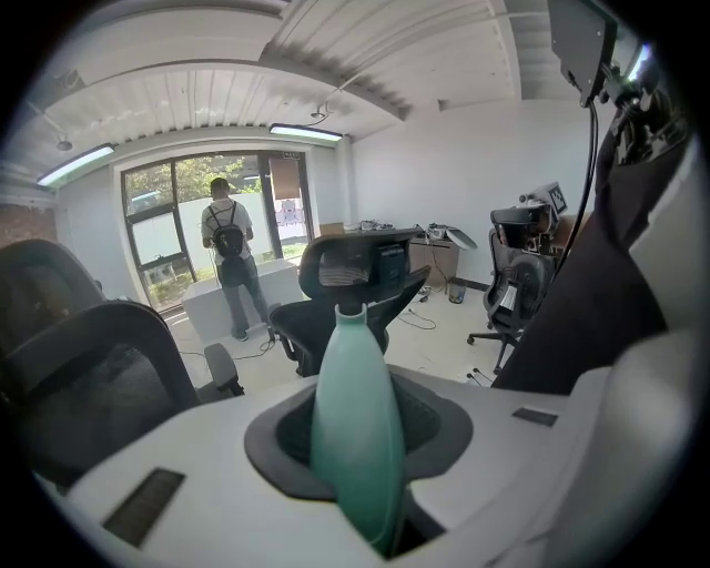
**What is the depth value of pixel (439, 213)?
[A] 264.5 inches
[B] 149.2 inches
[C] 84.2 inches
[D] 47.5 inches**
B

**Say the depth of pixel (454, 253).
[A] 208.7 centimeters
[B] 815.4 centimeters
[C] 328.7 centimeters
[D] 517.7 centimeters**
C

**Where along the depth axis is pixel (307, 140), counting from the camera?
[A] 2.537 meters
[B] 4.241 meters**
B

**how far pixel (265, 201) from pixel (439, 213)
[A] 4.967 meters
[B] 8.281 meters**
A

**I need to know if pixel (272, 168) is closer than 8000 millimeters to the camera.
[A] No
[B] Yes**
B

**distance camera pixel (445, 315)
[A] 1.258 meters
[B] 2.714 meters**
B

